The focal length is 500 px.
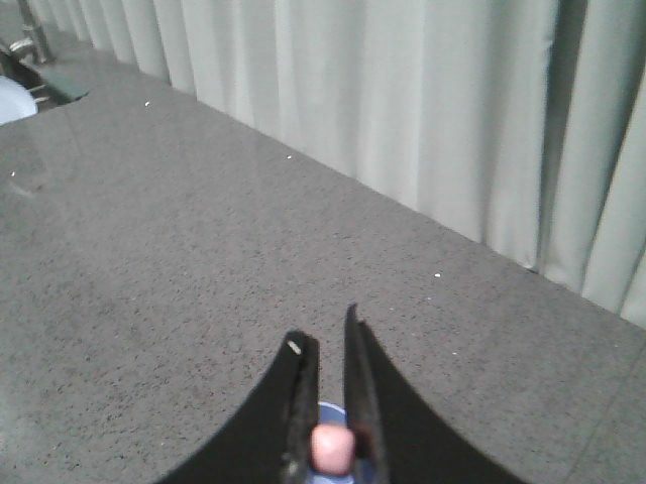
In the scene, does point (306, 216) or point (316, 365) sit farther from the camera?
point (306, 216)

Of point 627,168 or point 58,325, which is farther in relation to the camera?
point 58,325

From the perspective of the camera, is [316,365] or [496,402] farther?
[496,402]

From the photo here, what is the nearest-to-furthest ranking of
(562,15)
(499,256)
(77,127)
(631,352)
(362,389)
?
(362,389) → (562,15) → (631,352) → (499,256) → (77,127)

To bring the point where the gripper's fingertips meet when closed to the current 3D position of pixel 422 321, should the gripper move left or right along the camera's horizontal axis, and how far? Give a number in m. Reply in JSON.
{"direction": "right", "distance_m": 0.127}

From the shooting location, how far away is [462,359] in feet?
1.928

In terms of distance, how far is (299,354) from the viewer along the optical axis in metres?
0.098

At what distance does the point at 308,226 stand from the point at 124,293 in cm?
28.2

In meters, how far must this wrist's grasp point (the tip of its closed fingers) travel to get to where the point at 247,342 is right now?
0.504

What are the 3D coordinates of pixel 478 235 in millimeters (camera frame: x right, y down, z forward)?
(237, 8, 742)

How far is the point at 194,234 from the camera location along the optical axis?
0.759 meters

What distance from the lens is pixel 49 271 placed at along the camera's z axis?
27.28 inches

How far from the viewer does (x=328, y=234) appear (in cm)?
76.4

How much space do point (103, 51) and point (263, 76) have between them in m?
0.675

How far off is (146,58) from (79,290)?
0.726m

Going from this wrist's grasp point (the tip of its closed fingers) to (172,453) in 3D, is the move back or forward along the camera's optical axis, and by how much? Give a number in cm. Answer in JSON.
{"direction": "forward", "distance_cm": 37.9}

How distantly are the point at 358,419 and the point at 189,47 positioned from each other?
1112mm

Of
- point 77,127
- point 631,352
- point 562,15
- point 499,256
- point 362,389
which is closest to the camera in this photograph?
point 362,389

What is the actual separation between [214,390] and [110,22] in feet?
3.386

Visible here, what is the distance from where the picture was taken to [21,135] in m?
0.990

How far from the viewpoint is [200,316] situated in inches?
24.91

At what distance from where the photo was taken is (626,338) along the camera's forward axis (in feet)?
2.024

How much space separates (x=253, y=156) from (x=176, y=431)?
0.549 m

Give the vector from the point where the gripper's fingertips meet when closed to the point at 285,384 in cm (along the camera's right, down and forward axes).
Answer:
(-0.9, -0.5, -3.0)

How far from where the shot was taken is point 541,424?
0.526m

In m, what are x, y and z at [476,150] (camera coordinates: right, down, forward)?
(0.211, -0.107, 0.668)

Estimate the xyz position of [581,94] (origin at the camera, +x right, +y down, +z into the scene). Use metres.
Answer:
(0.280, -0.145, 0.536)
